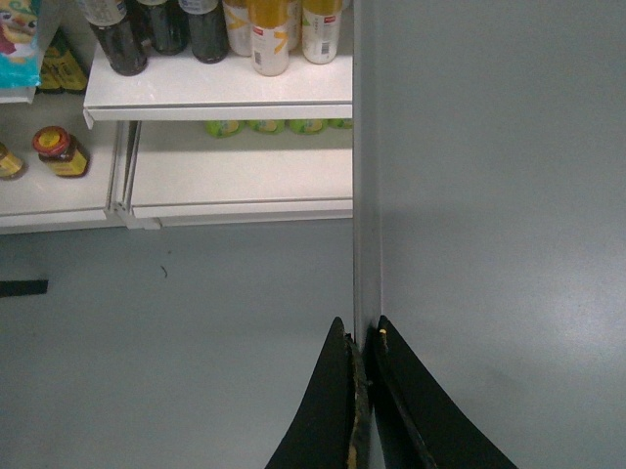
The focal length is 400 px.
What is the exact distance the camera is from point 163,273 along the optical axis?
987 mm

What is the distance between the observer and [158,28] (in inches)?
26.00

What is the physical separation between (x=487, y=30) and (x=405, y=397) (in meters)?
0.120

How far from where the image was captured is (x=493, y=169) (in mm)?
118

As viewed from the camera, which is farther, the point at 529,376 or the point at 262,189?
the point at 262,189

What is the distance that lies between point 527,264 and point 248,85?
695mm

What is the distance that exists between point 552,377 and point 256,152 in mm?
893

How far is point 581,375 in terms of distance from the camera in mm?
107

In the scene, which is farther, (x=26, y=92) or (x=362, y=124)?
(x=26, y=92)

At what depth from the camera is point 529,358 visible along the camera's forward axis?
10.8 cm

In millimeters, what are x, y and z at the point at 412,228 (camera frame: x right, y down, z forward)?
(26, -4, 111)

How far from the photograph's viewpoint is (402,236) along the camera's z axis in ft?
0.362

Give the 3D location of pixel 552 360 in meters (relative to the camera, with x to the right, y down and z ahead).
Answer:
(0.063, 0.032, 0.108)

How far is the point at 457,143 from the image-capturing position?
4.69 inches

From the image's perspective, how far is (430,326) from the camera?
0.356ft

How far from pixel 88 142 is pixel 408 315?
1018mm

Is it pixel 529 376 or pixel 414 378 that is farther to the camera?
pixel 529 376

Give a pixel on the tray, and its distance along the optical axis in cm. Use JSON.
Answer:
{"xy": [489, 194], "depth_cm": 11.5}
